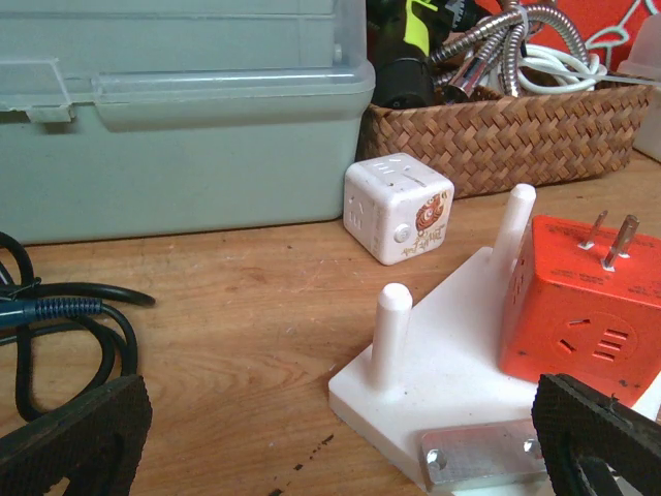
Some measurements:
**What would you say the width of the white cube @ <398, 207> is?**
77 mm.

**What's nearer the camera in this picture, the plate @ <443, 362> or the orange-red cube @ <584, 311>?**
The orange-red cube.

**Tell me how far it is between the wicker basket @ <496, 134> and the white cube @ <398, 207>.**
132 mm.

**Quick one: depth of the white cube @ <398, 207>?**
254 mm.

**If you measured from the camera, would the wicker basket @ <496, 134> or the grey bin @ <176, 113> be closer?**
The grey bin.

